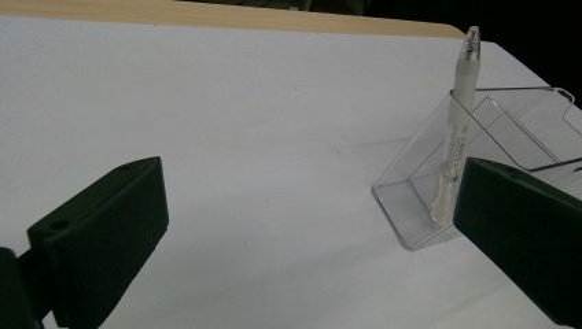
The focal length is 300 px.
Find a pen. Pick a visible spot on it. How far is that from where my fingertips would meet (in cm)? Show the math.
Where the fingertips would meet: pixel (318, 181), depth ~ 11.2 cm
Pen: pixel (470, 56), depth ~ 15.7 cm
Ahead = object depth - fingertip depth = 15.7 - 11.2 = 4.5 cm
Right of the fingertips ~ 8.5 cm
Down from the fingertips ~ -6.4 cm
Distance = sqrt(ahead**2 + right**2 + down**2) = sqrt(4.5**2 + 8.5**2 + (-6.4)**2) = 11.6 cm
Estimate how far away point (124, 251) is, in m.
0.071
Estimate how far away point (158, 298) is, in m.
0.160
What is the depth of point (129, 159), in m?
0.206
